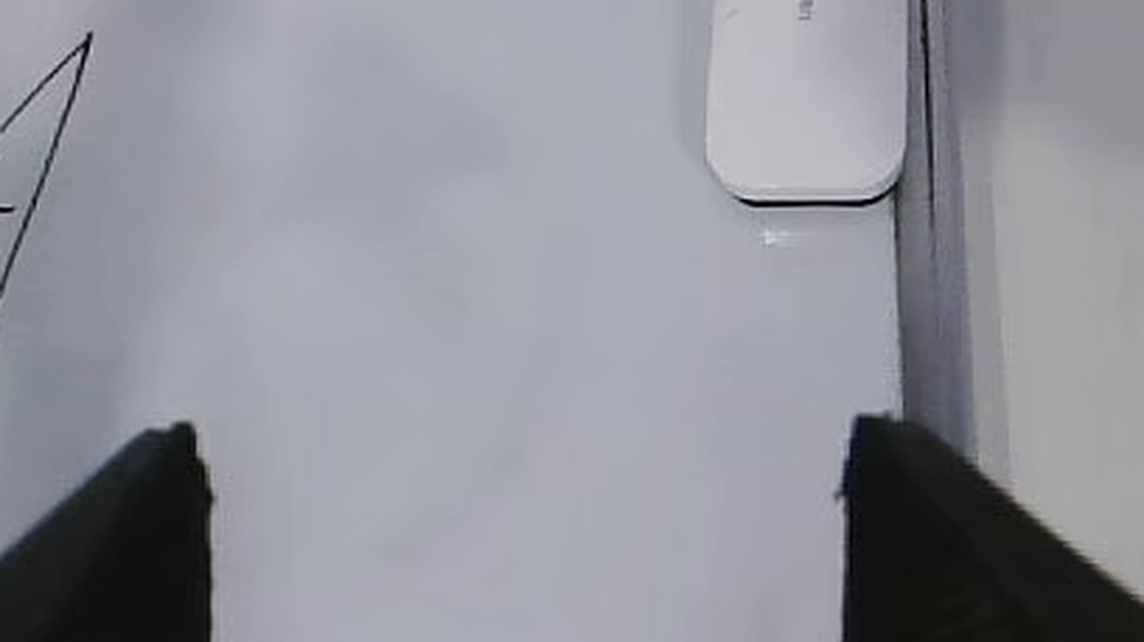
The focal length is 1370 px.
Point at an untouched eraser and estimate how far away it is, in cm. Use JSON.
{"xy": [814, 15], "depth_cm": 44.1}
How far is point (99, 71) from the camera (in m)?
0.537
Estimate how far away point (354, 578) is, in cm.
42.5
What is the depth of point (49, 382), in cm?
48.3
